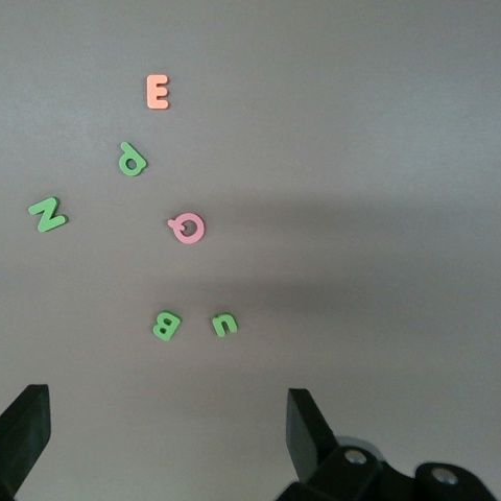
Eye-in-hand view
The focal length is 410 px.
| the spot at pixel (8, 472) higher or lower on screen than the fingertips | lower |
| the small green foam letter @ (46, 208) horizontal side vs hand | left |
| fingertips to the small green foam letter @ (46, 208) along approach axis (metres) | 0.27 |
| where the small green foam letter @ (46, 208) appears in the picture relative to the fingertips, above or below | above |
